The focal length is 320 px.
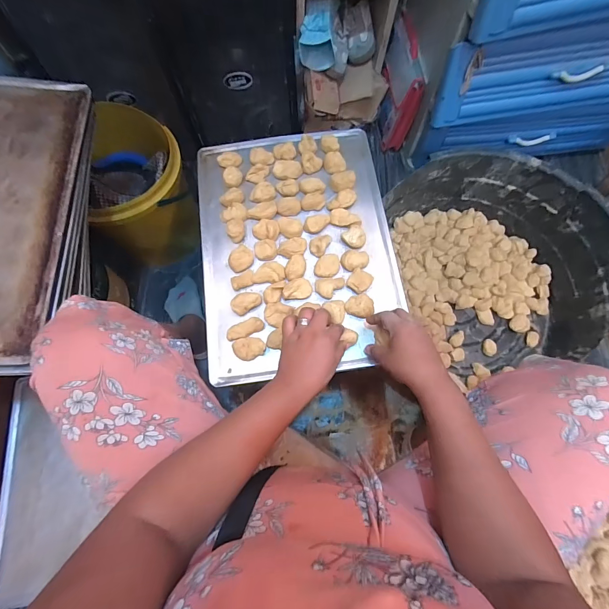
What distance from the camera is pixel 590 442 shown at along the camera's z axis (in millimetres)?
361

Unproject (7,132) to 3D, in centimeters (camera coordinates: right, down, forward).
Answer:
(-44.4, -25.8, 48.2)

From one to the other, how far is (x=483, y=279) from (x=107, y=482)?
2.979 feet

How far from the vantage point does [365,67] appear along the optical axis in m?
0.864

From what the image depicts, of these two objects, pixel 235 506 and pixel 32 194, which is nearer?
pixel 235 506

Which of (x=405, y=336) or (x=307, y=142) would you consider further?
(x=307, y=142)

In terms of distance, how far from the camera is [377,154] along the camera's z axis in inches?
40.73

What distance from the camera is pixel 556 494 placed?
35.3cm

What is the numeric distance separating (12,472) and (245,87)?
105.3 cm

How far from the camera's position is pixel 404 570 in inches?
9.23

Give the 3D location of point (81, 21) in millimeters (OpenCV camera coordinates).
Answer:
(-453, -575, 653)

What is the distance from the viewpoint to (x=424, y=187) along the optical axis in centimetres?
83.6

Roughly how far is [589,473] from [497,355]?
515 mm

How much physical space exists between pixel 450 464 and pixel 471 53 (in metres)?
0.773

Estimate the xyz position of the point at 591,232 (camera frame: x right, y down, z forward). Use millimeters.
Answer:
(703, -175, 788)

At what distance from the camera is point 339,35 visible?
81.4cm

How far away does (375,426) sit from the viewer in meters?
0.799

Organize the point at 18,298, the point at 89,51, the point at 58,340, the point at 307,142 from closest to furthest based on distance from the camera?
1. the point at 58,340
2. the point at 18,298
3. the point at 307,142
4. the point at 89,51

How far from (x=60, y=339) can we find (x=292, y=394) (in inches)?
11.13

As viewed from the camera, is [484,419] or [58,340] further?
[484,419]

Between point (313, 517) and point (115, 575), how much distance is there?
0.543 feet

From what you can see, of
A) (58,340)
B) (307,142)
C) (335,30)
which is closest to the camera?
(58,340)

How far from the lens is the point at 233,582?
0.215 meters
